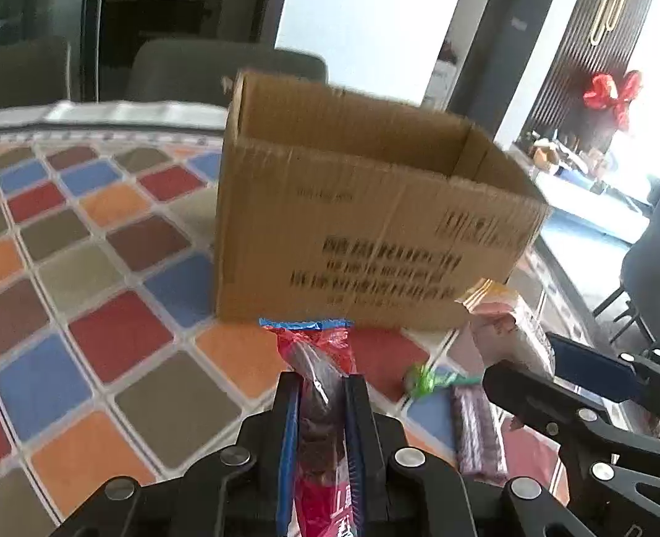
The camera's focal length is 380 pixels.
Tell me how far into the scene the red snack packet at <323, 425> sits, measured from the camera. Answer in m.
The depth is 0.105 metres.
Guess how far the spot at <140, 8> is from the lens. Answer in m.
Maybe 2.322 metres.
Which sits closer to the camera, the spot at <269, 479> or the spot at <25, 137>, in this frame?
I'd say the spot at <269, 479>.
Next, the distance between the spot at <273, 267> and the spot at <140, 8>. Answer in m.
About 3.365 metres apart.
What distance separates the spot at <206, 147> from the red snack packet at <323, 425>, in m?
It's about 0.468 metres.
